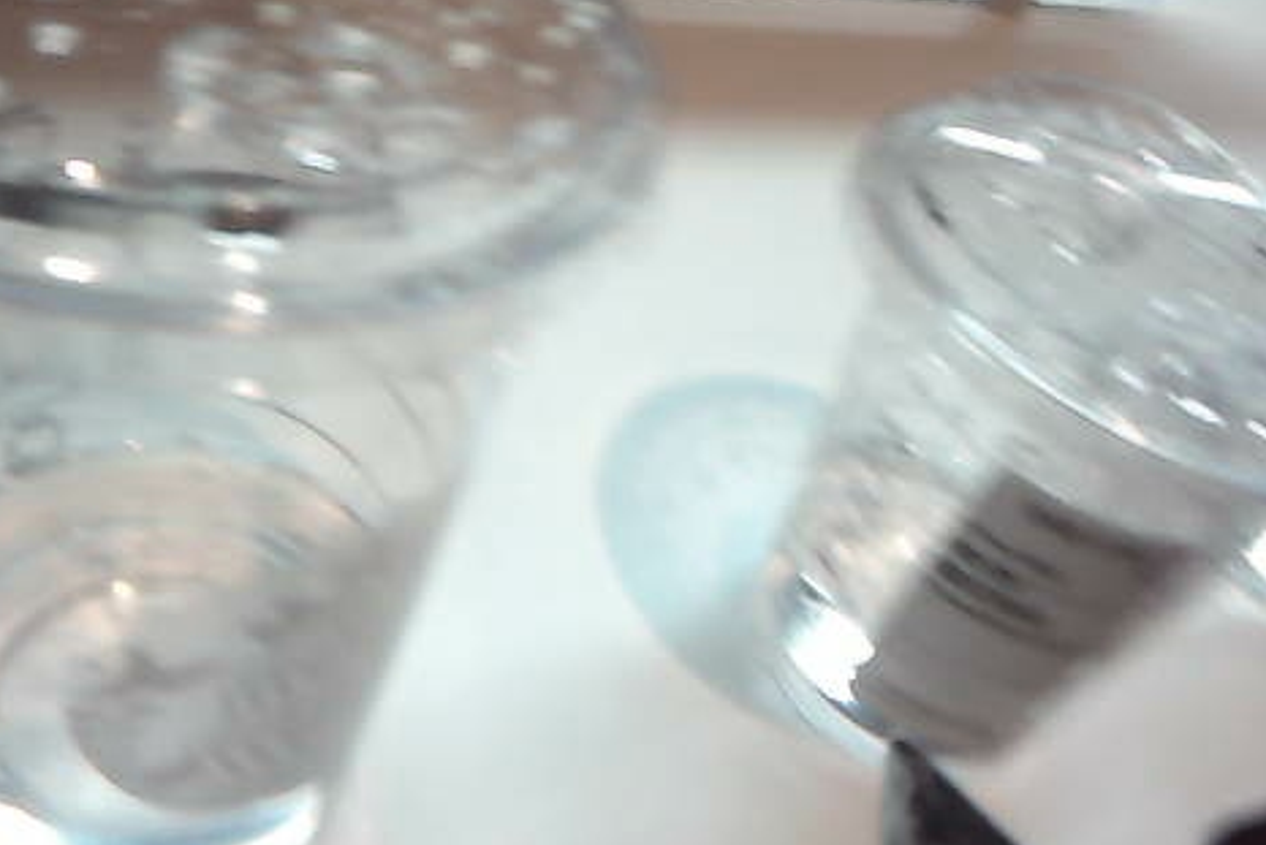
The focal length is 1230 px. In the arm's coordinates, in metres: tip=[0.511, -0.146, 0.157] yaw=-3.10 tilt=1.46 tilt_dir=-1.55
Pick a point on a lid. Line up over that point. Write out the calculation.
Lid: pixel (1085, 235)
Going straight down, the gripper lands: below the picture
Offset right in the picture ~ 0.104 m
Offset up in the picture ~ 0.117 m
Picture right, in the arm's axes = (cos(yaw), sin(yaw)) = (cos(-3.10), sin(-3.10)) = (-0.999, -0.042)
Picture up, in the arm's axes = (-sin(yaw), cos(yaw)) = (0.042, -0.999)
Move = offset right * picture right + offset up * picture up = 0.104 * (-0.999, -0.042) + 0.117 * (0.042, -0.999) = (-0.099, -0.121) m
Goal = tip + move = (0.511, -0.146) + (-0.099, -0.121) = (0.412, -0.267) m
Distance to move = sqrt((-0.099)**2 + (-0.121)**2) = 0.156 m
Lined up to begin with (within 0.02 m)? 0.156 >= 0.02, so no
